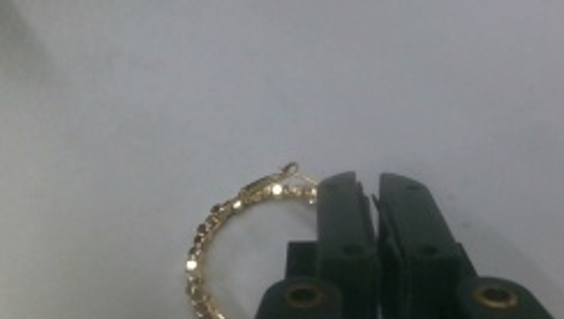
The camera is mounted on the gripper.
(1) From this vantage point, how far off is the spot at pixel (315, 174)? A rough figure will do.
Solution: 5 in.
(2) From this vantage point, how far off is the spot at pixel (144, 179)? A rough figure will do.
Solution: 6 in.
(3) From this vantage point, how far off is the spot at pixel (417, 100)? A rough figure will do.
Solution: 6 in.
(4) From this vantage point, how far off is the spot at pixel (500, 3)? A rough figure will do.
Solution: 7 in.
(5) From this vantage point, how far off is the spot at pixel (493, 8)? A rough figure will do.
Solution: 7 in.
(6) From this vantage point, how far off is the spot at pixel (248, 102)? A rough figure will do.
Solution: 6 in.
